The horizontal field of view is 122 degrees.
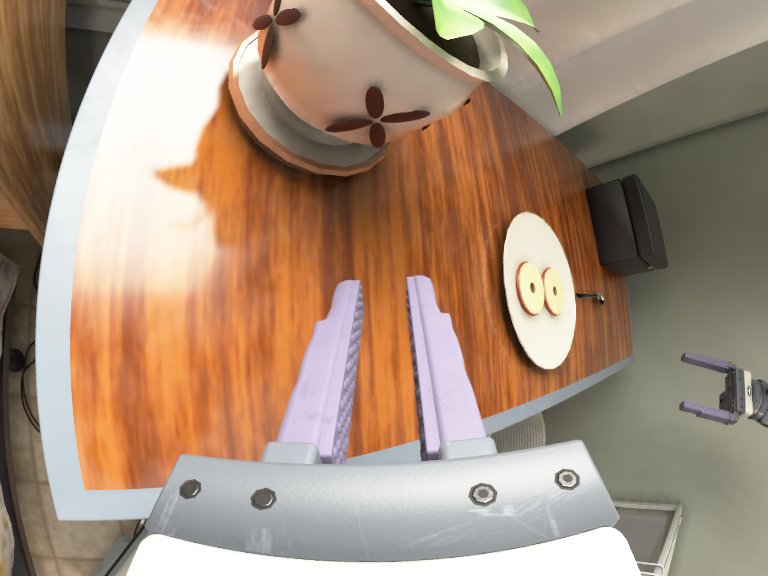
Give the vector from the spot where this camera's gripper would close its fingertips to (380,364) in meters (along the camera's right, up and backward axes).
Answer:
(-0.003, -0.053, -0.092)

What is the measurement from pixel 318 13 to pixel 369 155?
0.135 metres

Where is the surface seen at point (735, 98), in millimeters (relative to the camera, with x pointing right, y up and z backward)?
(916, 494, -522)

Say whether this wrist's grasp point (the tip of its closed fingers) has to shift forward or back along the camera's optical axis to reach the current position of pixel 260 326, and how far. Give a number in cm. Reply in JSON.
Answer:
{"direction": "forward", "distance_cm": 4.0}

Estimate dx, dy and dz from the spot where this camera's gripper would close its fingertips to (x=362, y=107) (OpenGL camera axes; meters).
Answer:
(-0.012, 0.098, -0.005)

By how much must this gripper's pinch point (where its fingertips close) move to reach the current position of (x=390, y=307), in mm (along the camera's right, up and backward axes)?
(5, -12, -107)

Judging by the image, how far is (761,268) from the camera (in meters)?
0.580

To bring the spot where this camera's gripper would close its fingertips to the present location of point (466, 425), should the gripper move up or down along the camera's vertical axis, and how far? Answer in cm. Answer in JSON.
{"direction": "down", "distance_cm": 2.9}

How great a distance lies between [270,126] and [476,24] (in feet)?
0.480

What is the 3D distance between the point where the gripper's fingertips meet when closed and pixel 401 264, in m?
0.124

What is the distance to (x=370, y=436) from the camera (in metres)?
0.244

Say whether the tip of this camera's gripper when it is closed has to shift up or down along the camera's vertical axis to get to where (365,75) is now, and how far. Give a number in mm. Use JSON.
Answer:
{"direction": "up", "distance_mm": 105}

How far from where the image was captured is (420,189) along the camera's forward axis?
32.0 centimetres

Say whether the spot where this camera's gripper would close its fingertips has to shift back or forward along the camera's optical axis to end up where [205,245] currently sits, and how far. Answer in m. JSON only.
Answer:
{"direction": "forward", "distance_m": 0.025}

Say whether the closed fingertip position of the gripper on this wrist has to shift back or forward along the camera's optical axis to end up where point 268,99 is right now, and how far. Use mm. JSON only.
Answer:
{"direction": "forward", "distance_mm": 45}

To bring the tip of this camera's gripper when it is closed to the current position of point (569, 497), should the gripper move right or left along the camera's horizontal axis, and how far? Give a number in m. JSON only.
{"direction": "right", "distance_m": 0.030}

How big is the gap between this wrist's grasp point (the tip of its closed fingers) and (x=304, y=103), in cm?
11.6

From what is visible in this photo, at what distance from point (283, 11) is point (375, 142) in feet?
0.311

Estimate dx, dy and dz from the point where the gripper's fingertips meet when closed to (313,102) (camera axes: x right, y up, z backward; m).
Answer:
(-0.039, 0.105, -0.009)

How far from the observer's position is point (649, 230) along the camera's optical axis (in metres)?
0.556
